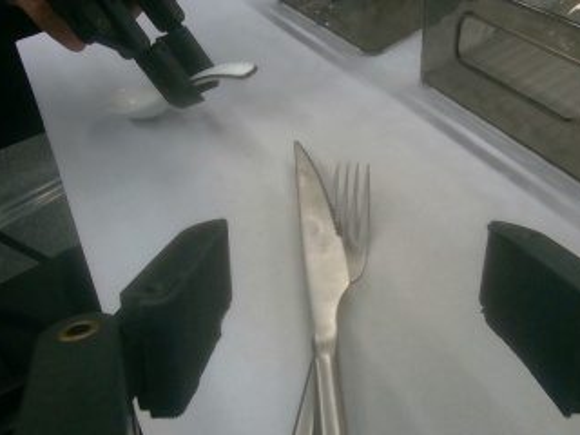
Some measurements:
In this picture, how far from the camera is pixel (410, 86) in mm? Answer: 274 mm
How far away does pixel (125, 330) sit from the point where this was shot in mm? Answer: 68 mm
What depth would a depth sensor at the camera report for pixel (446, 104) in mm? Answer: 256 mm
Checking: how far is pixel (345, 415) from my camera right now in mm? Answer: 157 mm
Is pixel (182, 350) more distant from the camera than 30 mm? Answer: yes
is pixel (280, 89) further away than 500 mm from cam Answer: no
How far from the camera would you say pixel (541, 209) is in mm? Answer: 195 mm
